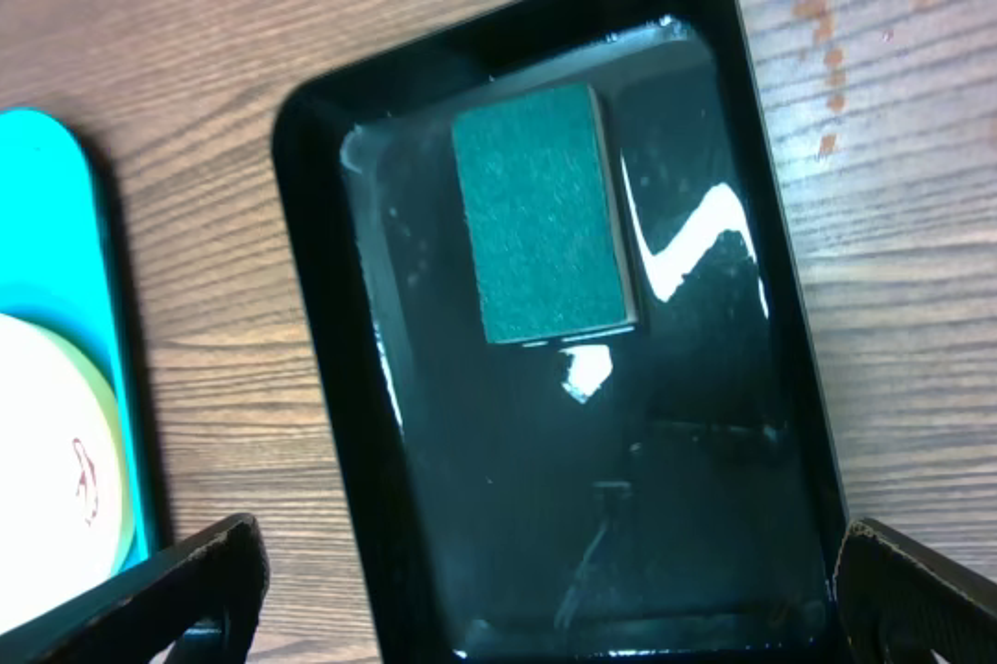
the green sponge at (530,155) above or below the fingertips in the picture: above
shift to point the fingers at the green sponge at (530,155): 0.8 cm to the left, 3.7 cm up
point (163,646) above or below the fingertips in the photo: below
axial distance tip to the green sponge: 15.9 cm
